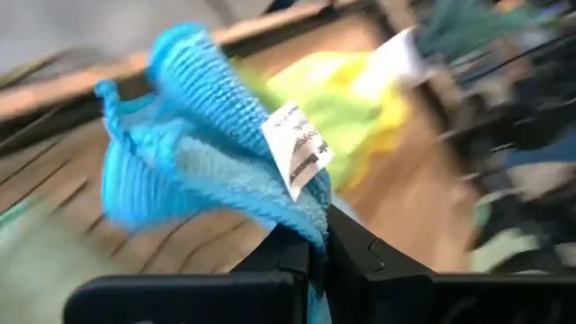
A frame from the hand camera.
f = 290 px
Question: Distance, the blue towel at [314, 223] to pixel [57, 95]?
A. 17.2 cm B. 25.6 cm
Answer: B

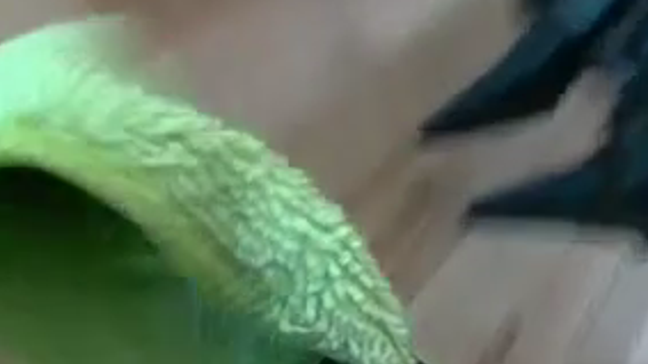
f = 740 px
Question: Distance, pixel [417, 273] to pixel [349, 252]?
A. 20.1 cm B. 33.7 cm
Answer: A

